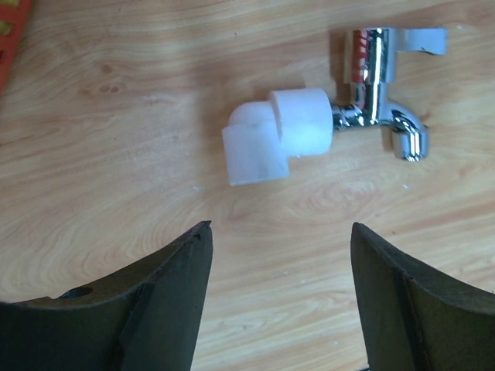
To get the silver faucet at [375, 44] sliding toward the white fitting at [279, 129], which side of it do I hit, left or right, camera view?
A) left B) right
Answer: B) right
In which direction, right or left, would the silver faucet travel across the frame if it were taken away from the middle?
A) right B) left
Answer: A) right
